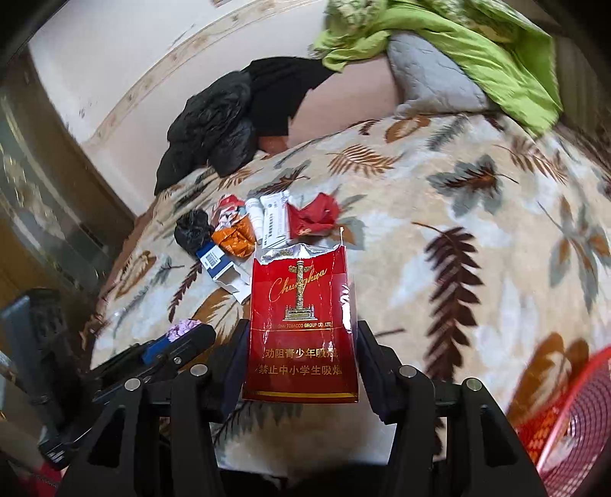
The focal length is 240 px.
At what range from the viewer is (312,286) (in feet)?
0.385

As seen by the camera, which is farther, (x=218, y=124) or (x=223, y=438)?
(x=218, y=124)

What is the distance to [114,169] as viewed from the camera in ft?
2.981

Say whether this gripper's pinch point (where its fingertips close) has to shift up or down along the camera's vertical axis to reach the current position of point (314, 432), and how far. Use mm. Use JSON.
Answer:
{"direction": "down", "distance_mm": 104}

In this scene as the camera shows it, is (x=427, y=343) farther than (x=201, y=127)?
No

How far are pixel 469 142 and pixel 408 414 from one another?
476 mm

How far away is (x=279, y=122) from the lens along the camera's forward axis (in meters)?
0.604

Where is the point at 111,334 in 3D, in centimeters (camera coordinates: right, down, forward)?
(-41.0, 15.4, 36.5)

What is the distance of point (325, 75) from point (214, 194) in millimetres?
485

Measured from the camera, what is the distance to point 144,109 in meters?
0.720

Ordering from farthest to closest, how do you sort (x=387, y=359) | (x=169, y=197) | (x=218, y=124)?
1. (x=169, y=197)
2. (x=218, y=124)
3. (x=387, y=359)

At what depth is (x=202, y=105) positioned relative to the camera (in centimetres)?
57.7

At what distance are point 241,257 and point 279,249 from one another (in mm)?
60

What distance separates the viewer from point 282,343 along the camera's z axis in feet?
0.342

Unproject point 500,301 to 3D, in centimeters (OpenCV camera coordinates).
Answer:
(17.5, 3.4, 14.9)

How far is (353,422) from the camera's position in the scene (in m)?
0.152

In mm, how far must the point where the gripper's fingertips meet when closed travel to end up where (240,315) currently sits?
158

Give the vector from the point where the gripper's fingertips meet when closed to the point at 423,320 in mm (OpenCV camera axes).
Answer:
(104, 12, 48)

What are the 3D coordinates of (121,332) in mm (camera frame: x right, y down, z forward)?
(-362, 138, 354)

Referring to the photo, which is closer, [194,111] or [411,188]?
[411,188]

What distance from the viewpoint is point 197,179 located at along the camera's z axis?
67.3cm

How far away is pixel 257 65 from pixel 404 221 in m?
0.821

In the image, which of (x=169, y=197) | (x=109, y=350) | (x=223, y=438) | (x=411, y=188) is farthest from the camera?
(x=169, y=197)

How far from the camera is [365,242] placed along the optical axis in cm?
26.7

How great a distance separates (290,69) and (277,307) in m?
0.777

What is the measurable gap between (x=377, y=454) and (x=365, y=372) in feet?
0.394

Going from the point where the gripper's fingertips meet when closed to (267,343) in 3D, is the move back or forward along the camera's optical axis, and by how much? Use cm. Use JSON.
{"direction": "back", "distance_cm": 2.4}
